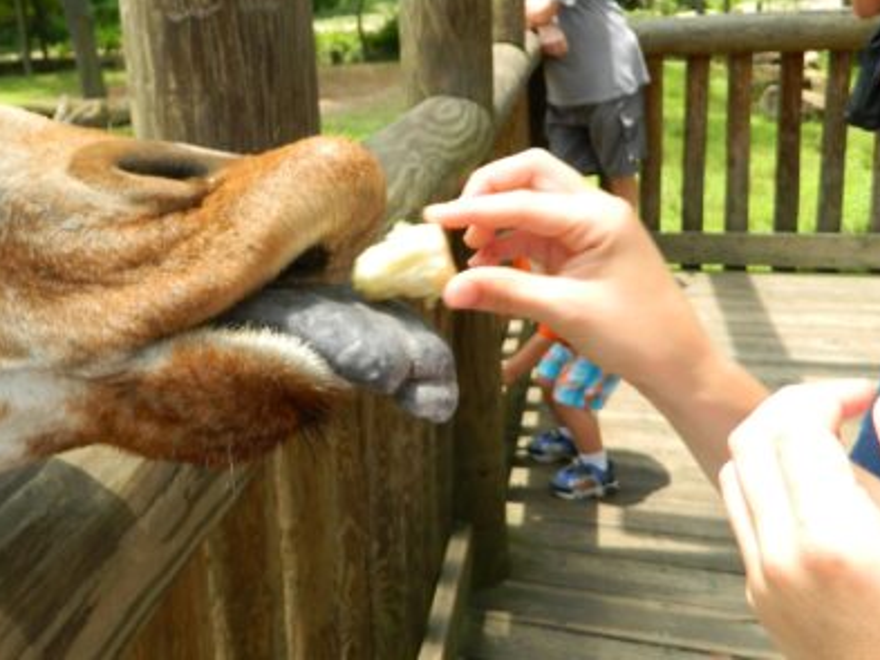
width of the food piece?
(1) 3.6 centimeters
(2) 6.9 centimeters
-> (1) 3.6 centimeters
